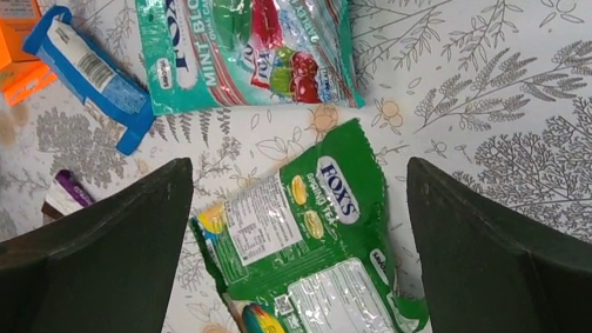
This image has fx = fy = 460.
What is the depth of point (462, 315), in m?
0.10
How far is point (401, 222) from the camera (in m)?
0.28
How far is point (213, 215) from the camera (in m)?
0.34
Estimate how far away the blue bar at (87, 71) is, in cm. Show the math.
Physical size ≈ 13.1 cm
Opposite edges: (40, 20), (145, 133)
Size in pixels = √((145 - 40)² + (133 - 20)²) = 154 px
Depth = focal length · physical size / size in pixels = 460 · 13.1 / 154 = 39.1 cm
